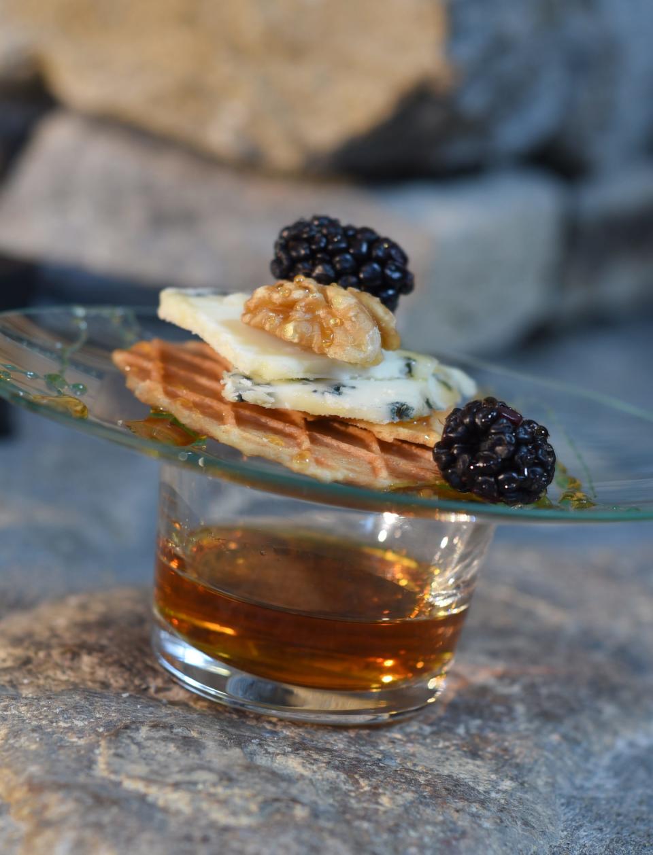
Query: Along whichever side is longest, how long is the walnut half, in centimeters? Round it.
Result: 3 cm.
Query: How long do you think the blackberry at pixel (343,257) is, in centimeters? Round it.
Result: 3 cm.
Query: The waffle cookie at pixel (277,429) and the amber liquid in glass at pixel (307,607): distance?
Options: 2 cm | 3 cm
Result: 3 cm
